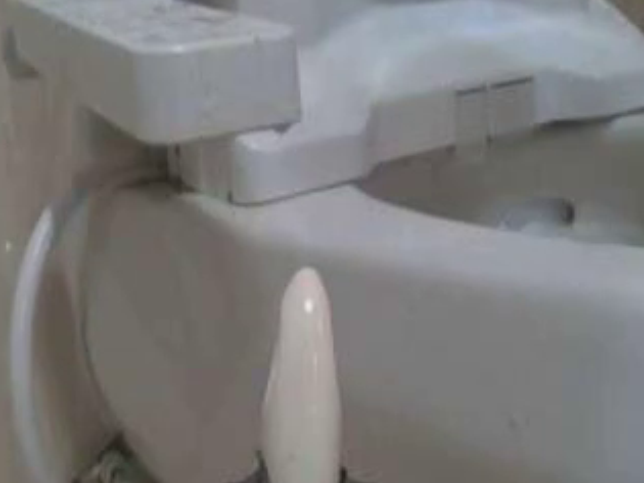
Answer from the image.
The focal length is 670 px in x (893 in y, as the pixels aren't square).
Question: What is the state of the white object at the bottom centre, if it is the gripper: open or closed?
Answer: If it is the gripper, it looks closed, since no gap can be seen in it.

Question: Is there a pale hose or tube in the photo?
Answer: Yes, a pale hose or tube curves down in the photo.

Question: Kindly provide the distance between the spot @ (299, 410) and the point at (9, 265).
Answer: 20.0 in

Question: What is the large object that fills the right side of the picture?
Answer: It is a white toilet.

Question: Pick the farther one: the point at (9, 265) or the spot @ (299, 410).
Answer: the point at (9, 265)

